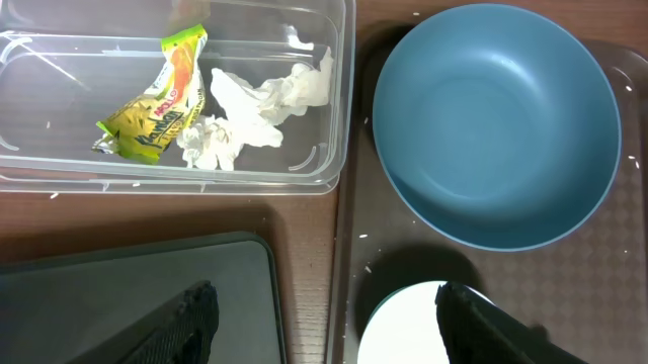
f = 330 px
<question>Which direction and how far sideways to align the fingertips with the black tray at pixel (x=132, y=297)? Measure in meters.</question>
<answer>Left by 0.163 meters.</answer>
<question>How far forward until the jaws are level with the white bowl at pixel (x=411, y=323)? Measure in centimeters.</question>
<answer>12.5 centimeters.</answer>
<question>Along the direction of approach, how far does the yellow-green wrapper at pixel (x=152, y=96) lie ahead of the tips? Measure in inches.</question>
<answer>7.7 inches.</answer>
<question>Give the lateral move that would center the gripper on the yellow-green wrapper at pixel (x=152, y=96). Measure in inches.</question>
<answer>Left by 5.5 inches.</answer>
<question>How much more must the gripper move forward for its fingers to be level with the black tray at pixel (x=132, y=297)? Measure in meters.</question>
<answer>0.133 meters.</answer>
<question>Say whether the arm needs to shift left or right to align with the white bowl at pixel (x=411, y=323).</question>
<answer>Right.</answer>
